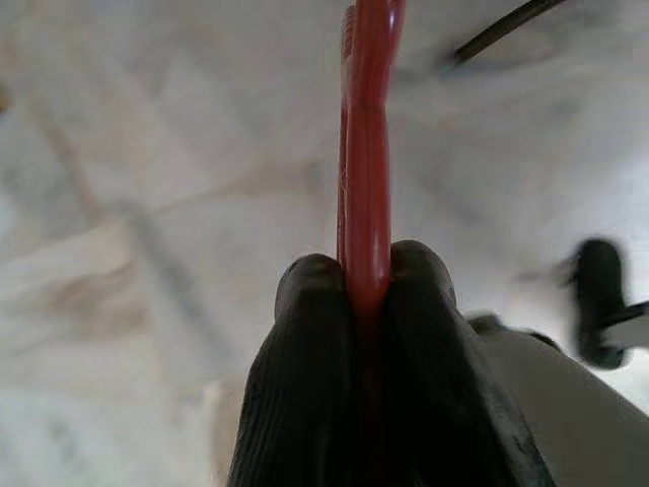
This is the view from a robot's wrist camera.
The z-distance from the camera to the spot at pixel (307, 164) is 0.637 meters.
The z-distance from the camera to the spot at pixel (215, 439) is 0.719 meters.
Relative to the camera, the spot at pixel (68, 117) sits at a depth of 0.803 meters.
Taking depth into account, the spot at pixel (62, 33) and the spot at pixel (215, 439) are 0.839 meters apart.
